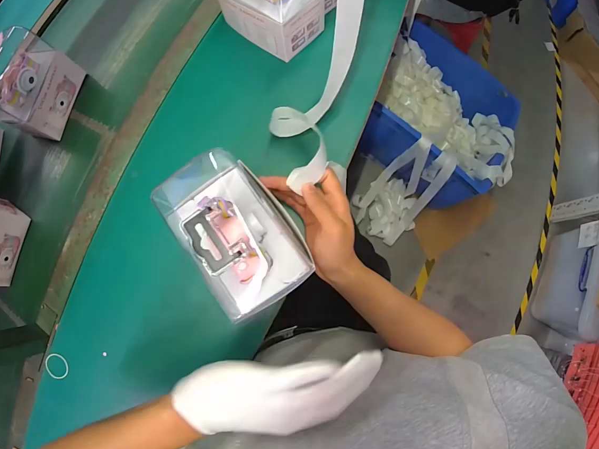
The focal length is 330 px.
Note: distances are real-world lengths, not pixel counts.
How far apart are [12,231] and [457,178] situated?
109.3 cm

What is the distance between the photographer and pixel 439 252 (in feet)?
3.910

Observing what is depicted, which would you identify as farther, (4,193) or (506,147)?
(506,147)

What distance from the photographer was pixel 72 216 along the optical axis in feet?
1.446

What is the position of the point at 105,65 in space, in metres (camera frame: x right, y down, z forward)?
(-0.374, -0.320, 0.508)

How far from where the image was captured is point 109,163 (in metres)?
0.447

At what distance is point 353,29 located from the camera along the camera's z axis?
34.6 cm

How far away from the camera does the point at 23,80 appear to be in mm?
342

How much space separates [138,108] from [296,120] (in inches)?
10.42

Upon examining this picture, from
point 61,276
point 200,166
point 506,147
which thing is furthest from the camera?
point 506,147

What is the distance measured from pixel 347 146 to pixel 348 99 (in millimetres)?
74

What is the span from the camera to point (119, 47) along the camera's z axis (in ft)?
1.685

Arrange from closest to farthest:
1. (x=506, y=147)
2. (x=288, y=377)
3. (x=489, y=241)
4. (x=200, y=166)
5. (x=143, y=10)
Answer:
(x=288, y=377)
(x=200, y=166)
(x=143, y=10)
(x=506, y=147)
(x=489, y=241)

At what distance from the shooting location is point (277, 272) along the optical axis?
13.43 inches

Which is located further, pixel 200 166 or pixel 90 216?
pixel 90 216

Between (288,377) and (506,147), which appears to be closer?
(288,377)

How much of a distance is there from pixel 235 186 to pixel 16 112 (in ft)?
1.328

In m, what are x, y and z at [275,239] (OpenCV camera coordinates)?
(-0.025, 0.015, 0.338)

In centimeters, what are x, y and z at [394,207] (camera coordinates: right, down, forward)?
(35.6, -5.9, 118.0)

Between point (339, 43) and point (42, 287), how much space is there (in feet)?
2.024

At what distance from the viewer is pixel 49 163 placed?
45.0 cm

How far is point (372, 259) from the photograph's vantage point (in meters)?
0.566

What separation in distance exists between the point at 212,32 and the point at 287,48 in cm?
14.6
